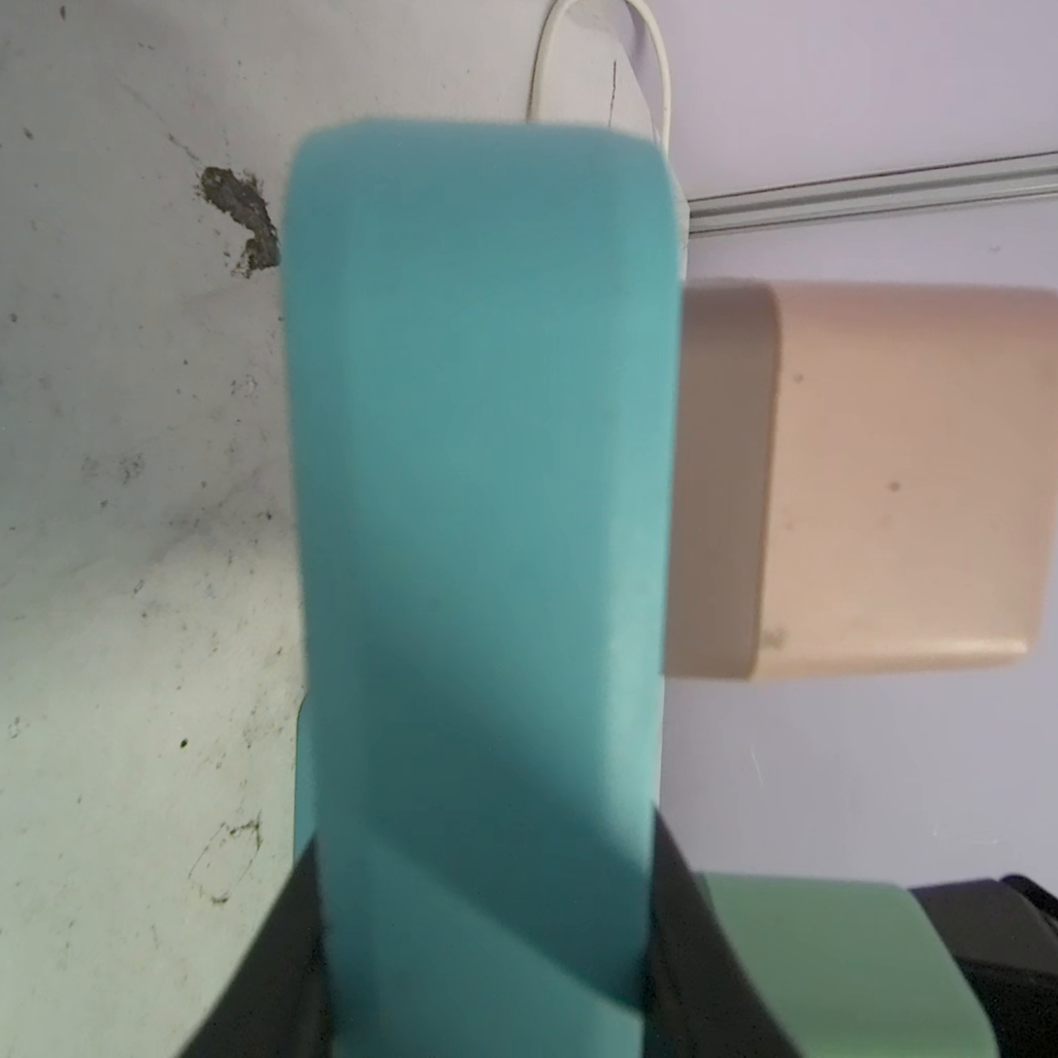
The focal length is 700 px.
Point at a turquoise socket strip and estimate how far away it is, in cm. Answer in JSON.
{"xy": [480, 248], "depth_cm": 5.2}
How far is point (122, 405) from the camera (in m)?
0.166
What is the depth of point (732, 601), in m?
0.074
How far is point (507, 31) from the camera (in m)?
0.349
